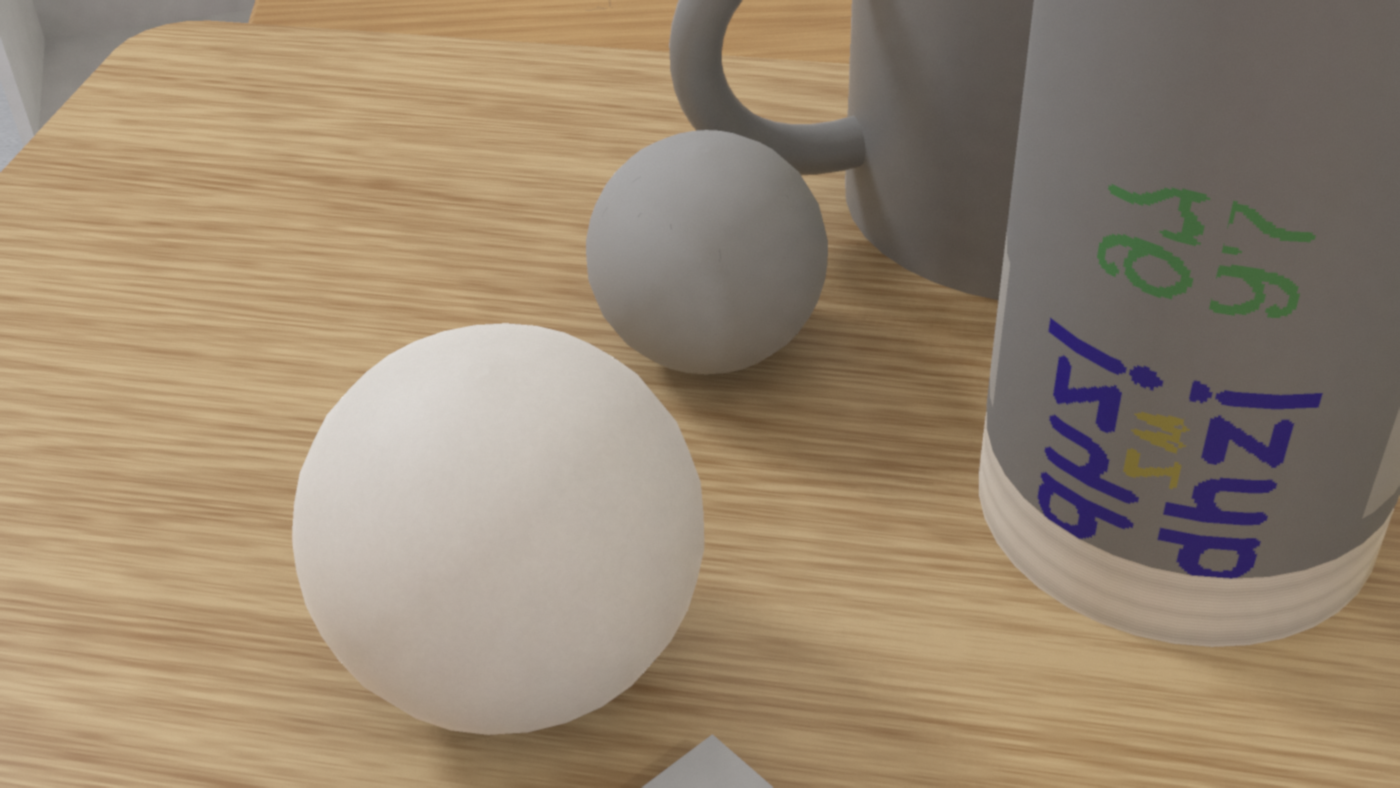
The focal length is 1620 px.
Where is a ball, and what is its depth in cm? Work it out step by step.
Pixel: (706, 252)
Edges: (707, 130), (707, 373)
Apparent size = 373 − 130 = 243 px
Actual size ≈ 4.1 cm
Distance = focal length × actual size / apparent size = 1620 × 4.1 / 243 = 27.3 cm
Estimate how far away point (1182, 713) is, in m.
0.234
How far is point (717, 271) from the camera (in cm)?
26.6
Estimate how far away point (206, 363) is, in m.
0.301
